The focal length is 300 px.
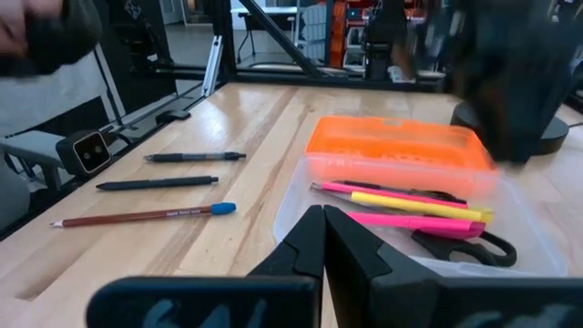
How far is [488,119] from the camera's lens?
24.5cm

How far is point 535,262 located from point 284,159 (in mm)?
275

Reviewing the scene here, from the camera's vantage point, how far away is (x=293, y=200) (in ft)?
1.021

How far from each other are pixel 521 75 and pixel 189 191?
0.325m

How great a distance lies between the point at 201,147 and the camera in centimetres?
43.2

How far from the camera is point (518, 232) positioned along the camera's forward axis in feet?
0.866

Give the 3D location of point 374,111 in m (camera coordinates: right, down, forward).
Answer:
(0.146, -0.096, 0.536)

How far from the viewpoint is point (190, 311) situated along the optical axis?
0.036 m

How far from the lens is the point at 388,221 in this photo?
26.9 cm

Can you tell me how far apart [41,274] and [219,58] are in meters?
0.523

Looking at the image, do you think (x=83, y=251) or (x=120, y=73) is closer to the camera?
(x=83, y=251)

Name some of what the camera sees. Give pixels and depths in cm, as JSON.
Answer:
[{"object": "box", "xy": [291, 210], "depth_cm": 30.3}]

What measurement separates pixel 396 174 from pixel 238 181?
0.181m

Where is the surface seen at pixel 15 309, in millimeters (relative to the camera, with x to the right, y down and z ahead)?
(-209, 108, 222)

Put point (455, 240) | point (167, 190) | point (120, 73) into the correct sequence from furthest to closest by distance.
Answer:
point (120, 73) → point (167, 190) → point (455, 240)

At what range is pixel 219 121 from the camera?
1.684 feet

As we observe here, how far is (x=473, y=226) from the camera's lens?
0.815ft

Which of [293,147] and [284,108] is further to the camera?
[284,108]
